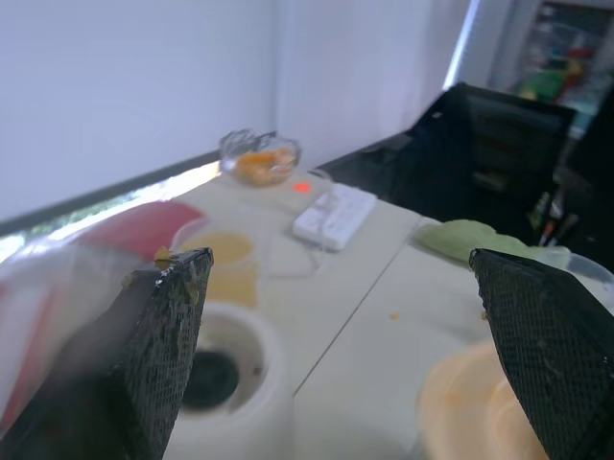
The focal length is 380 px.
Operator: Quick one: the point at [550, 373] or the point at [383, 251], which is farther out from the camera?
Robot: point at [383, 251]
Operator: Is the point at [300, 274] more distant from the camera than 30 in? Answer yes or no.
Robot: no
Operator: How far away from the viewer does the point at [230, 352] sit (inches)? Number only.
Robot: 10.5
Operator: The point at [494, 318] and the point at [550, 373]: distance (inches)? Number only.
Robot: 0.8
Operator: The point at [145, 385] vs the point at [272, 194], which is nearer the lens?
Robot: point at [145, 385]
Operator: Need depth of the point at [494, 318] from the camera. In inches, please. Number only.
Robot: 3.5
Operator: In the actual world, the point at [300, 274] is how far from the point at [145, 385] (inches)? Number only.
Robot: 18.6
